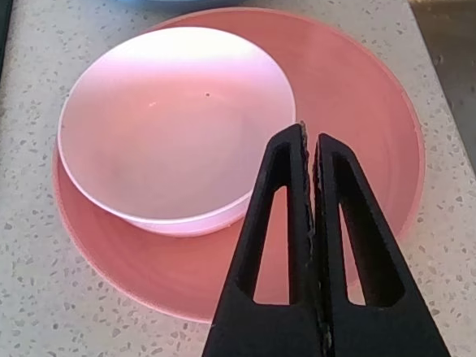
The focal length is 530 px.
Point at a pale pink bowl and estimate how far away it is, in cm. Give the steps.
Position in the image: (180, 101)
Edge pixels: (122, 218), (222, 32)
Span in pixels = √((222 − 122)² + (218 − 32)²) = 211 px
Real span ≈ 12.1 cm
Distance = focal length × real span / span in pixels = 530 × 12.1 / 211 = 30.4 cm
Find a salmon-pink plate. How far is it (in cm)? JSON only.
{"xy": [166, 270], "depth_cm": 28.2}
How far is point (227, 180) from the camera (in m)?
0.31
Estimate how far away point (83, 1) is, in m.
0.40
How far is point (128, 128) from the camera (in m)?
0.32
